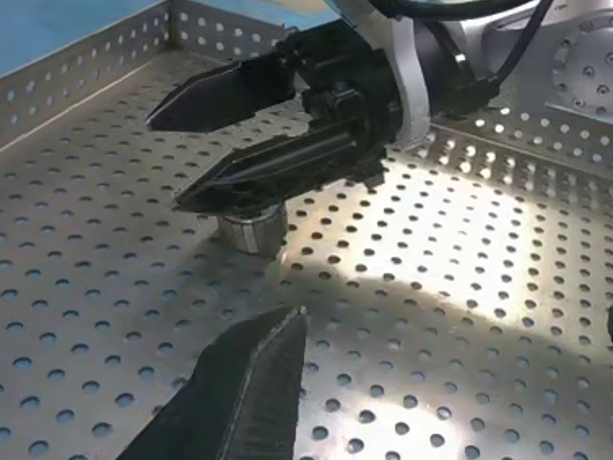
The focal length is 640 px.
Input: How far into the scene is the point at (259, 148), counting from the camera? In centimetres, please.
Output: 28.3 cm
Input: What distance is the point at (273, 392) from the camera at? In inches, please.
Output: 3.4 in
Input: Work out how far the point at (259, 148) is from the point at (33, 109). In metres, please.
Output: 0.172 m
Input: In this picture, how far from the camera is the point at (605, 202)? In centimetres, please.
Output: 40.2 cm
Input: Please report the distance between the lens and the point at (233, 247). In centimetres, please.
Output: 32.5 cm
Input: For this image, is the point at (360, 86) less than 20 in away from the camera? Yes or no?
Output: yes
